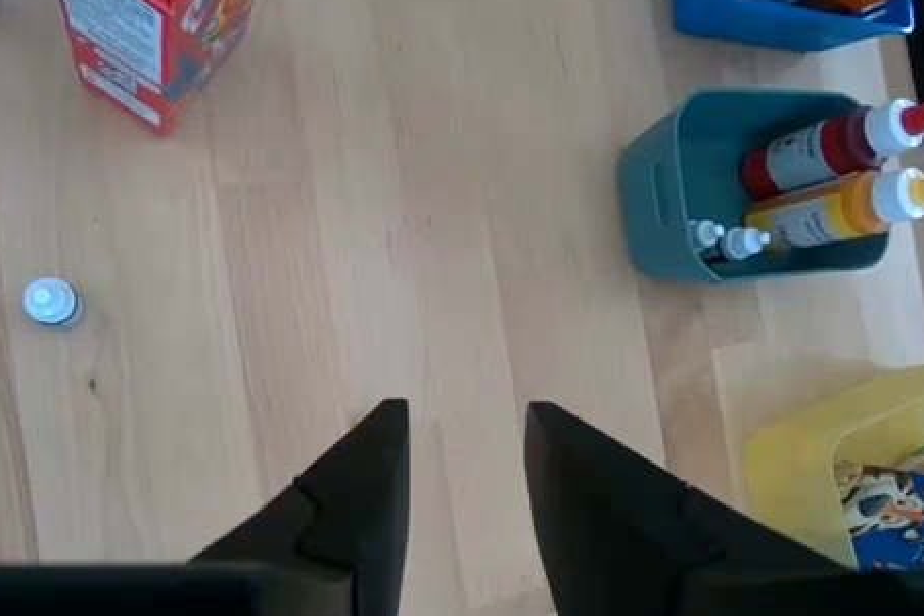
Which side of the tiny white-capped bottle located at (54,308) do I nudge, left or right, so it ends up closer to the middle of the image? left
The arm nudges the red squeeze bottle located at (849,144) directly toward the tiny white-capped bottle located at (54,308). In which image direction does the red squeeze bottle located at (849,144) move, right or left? left
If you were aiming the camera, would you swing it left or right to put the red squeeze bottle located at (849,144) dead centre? right
